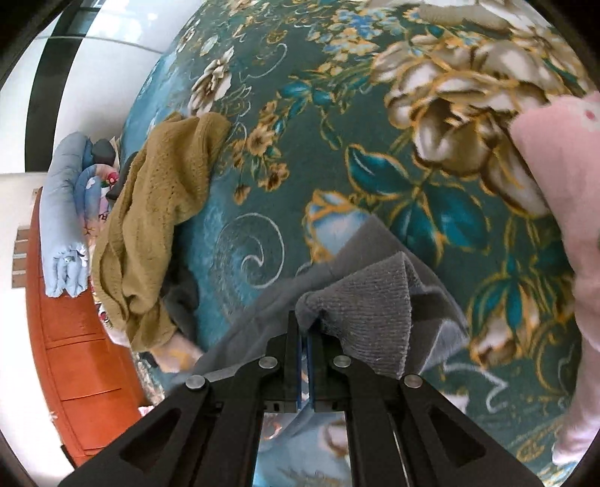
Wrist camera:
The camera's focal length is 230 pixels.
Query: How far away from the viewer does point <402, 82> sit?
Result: 13.5 cm.
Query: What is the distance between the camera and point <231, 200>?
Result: 27.2 cm.
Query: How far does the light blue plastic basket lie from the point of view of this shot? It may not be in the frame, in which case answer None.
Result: None
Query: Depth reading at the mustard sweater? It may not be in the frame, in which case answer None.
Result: 25.9 cm.
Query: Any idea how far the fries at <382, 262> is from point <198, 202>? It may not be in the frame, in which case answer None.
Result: None
